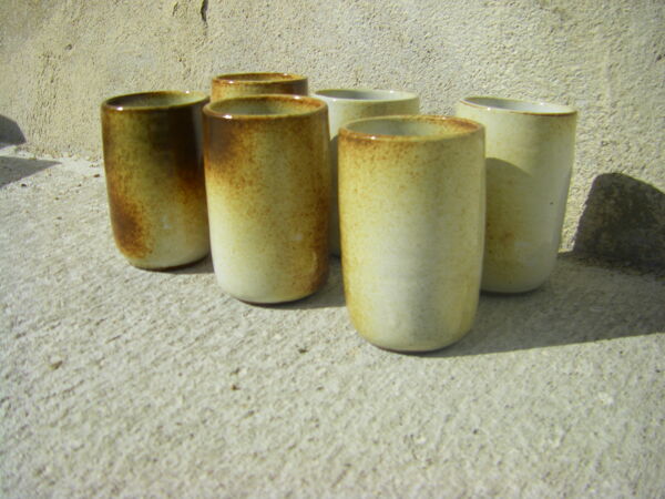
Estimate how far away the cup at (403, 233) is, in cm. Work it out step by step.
Opposite edges: (410, 115), (410, 353)
Real size ≈ 13.0 cm
Size in pixels = 353 − 115 = 238 px
Focal length ≈ 730 px
Depth = focal length × real size / size in pixels = 730 × 13.0 / 238 = 39.9 cm
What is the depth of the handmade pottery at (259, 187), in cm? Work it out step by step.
Opposite edges: (264, 94), (271, 304)
Real size ≈ 13.2 cm
Size in pixels = √((271 − 264)² + (304 − 94)²) = 210 px
Depth = focal length × real size / size in pixels = 730 × 13.2 / 210 = 45.9 cm
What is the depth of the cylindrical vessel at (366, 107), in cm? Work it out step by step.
Opposite edges: (316, 90), (336, 255)
Real size ≈ 12.2 cm
Size in pixels = √((336 − 316)² + (255 − 90)²) = 166 px
Depth = focal length × real size / size in pixels = 730 × 12.2 / 166 = 53.7 cm
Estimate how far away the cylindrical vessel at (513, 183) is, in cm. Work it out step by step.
Opposite edges: (516, 99), (516, 293)
Real size ≈ 12.7 cm
Size in pixels = 293 − 99 = 194 px
Depth = focal length × real size / size in pixels = 730 × 12.7 / 194 = 47.8 cm
